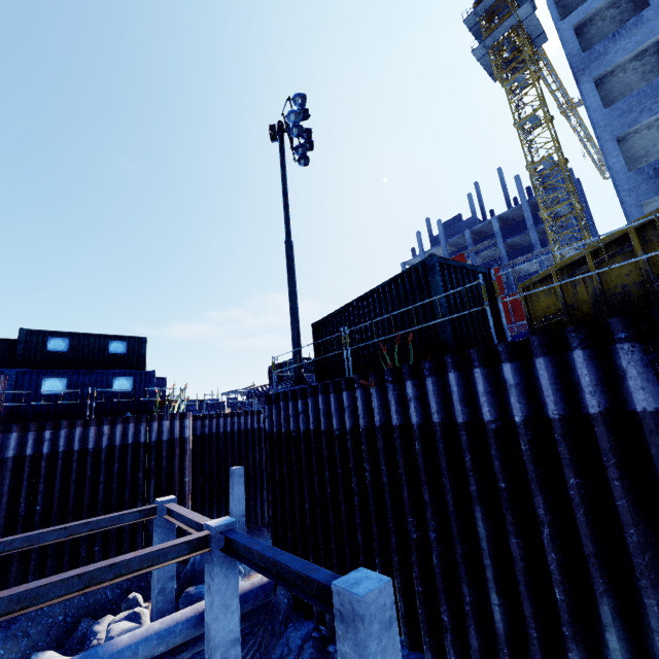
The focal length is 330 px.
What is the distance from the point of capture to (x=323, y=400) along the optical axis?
9039 millimetres

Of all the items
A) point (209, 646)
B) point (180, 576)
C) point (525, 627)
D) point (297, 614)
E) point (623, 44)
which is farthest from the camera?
point (623, 44)

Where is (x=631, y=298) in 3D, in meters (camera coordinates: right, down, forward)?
(5.09, -0.53, 5.55)

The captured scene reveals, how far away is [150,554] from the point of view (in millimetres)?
7215

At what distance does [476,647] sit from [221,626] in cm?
549

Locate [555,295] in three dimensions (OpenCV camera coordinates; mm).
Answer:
(4799, -732, 6996)

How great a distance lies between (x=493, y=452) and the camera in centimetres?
549

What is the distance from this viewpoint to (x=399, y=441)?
6.96 metres

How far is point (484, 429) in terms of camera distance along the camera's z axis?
224 inches

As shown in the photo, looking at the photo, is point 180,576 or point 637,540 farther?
point 180,576

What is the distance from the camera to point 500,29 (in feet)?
108

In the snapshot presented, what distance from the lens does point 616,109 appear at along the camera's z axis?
17.4m

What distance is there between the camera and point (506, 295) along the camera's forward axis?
138 feet

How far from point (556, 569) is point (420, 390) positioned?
331cm

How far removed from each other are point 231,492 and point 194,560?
428cm

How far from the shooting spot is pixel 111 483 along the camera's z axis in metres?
14.5

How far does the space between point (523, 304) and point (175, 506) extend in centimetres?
1229

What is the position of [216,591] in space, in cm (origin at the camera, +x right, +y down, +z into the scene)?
(-260, 604, 759)

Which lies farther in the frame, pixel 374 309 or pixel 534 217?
pixel 534 217

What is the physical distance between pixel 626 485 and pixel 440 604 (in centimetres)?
391

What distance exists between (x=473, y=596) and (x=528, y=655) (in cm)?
92

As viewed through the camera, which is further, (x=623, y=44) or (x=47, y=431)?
(x=623, y=44)

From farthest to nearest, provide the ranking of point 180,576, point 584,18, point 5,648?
point 584,18
point 180,576
point 5,648
